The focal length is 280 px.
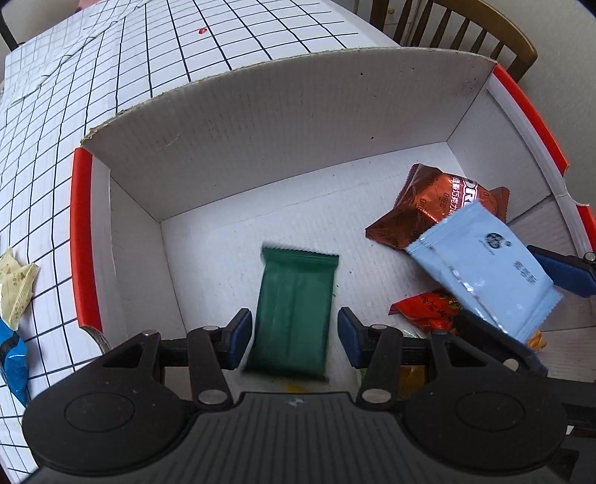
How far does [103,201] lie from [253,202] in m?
0.117

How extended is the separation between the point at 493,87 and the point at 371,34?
23.3cm

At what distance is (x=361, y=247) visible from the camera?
0.204 meters

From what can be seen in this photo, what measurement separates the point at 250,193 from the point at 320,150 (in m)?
0.063

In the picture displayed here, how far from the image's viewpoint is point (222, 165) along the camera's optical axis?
17.6 centimetres

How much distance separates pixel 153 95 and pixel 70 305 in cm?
24.0

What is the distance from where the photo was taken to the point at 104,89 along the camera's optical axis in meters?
0.268

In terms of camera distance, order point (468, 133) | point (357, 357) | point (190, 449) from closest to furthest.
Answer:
point (190, 449) < point (357, 357) < point (468, 133)

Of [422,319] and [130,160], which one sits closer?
[130,160]

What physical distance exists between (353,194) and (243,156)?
0.092 metres

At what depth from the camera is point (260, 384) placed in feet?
0.543

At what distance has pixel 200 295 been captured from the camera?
19.3 cm

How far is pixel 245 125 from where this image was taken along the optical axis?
150 mm

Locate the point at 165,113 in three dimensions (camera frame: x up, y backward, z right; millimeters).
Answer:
(68, -119, -66)

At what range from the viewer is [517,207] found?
170mm

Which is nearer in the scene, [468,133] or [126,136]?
[126,136]

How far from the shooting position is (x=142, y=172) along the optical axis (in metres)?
0.148

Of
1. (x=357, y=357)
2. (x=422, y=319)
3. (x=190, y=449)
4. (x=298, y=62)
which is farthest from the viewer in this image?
(x=422, y=319)

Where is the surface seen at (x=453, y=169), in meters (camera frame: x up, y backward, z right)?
(0.073, -0.226, 0.149)

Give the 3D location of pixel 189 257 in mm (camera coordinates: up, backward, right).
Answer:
(-7, -200, -79)

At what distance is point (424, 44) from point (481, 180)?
27.85 inches

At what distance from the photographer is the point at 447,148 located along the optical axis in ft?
0.763

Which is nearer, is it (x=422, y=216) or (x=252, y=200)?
(x=422, y=216)
